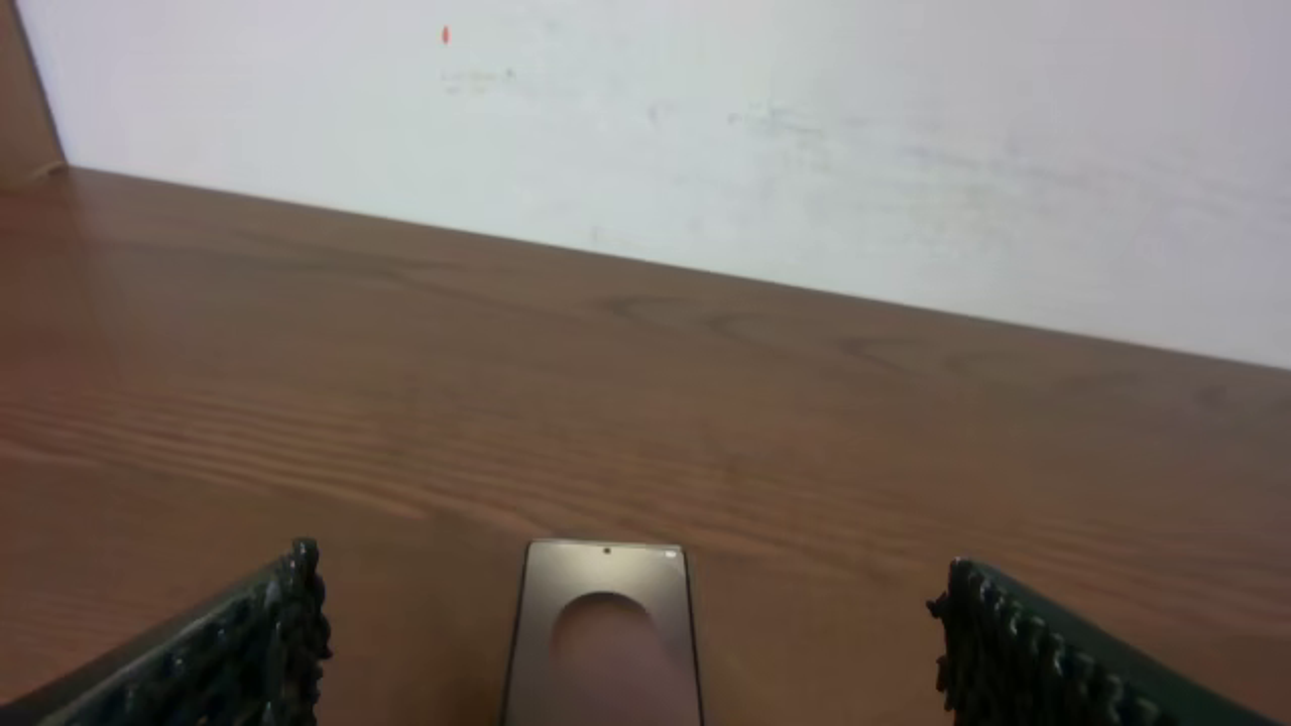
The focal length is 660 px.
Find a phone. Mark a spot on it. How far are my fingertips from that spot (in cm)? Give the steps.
Where the fingertips would meet: at (644, 596), depth ≈ 9.5 cm
Phone: at (602, 668), depth ≈ 27.1 cm
Forward = object depth − fingertip depth = 27.1 − 9.5 = 17.6 cm
Right of the fingertips ≈ -1.9 cm
Down from the fingertips ≈ 9.2 cm
Total distance = √(forward² + right² + down²) = √(17.6² + (-1.9)² + 9.2²) = 20.0 cm
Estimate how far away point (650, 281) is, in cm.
57.7
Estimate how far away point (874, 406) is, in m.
0.470
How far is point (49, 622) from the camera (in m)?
0.249
